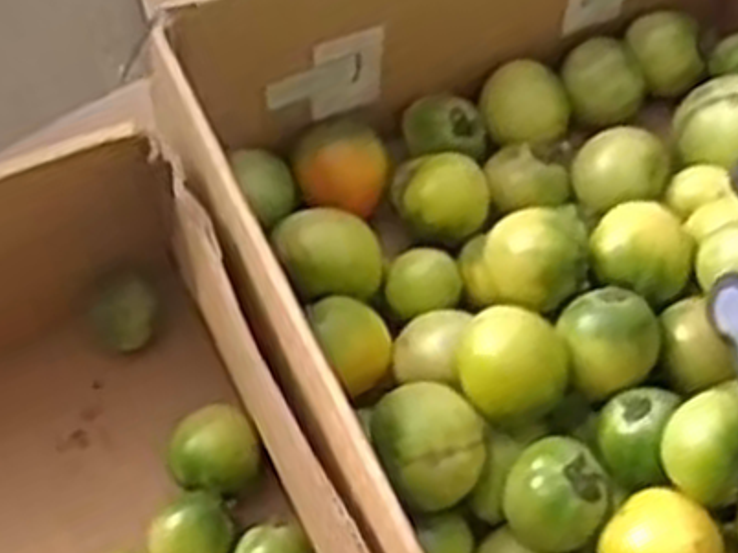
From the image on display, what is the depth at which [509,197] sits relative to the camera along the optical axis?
0.58 meters

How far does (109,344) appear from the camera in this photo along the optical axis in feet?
1.87

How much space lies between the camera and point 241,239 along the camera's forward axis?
466mm

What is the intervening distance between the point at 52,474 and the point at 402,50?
0.692ft

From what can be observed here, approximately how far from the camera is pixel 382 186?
57.7cm

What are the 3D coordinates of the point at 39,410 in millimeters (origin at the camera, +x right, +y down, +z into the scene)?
(-126, 51, 566)

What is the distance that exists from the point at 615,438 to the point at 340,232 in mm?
129

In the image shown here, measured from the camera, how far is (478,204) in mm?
570

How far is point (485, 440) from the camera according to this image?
494mm

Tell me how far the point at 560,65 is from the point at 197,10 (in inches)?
7.01

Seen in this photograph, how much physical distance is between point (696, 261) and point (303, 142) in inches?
6.22

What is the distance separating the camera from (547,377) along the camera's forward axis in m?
0.49

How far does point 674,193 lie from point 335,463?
0.21 metres

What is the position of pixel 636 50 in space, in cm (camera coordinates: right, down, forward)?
(11.4, -9.6, 62.9)

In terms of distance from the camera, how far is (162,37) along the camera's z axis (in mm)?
506

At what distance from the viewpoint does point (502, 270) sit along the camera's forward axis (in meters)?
0.53

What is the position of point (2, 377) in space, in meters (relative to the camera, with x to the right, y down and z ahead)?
(-0.141, 0.039, 0.571)
